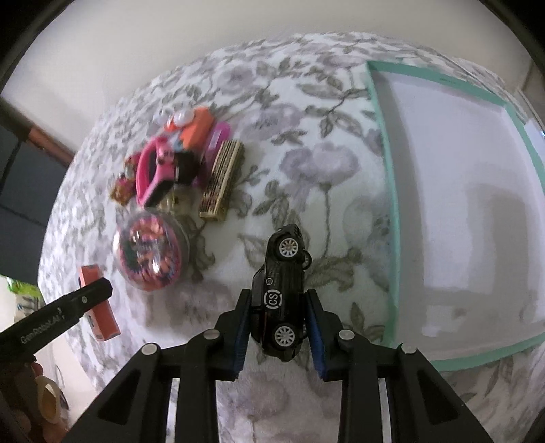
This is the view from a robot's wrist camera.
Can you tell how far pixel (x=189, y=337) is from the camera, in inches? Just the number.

6.2

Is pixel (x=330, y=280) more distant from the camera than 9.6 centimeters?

yes

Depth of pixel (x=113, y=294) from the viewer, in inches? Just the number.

7.8

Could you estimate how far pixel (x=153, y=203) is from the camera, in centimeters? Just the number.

16.2

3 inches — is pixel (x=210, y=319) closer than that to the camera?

no

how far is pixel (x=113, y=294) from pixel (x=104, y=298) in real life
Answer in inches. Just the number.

3.5

